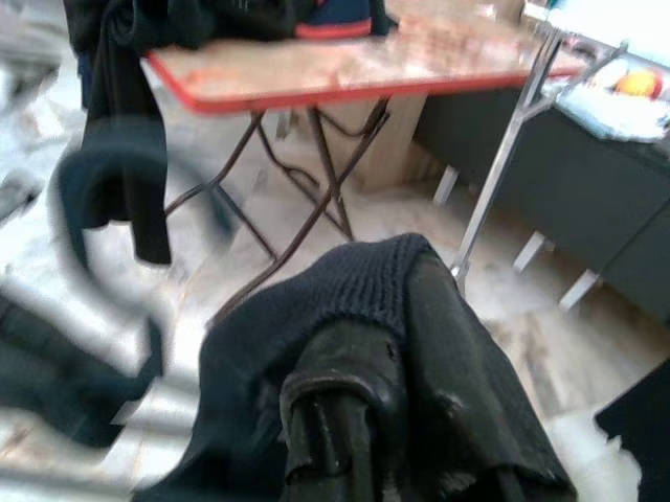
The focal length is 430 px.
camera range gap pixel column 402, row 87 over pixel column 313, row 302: 51.3 centimetres
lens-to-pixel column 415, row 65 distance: 64.1 centimetres
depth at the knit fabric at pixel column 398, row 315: 6.5 centimetres
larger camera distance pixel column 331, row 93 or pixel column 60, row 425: pixel column 331, row 93
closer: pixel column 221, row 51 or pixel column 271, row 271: pixel column 221, row 51
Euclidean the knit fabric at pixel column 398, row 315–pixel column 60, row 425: 18.1 centimetres
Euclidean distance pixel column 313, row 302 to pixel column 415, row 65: 64.9 centimetres
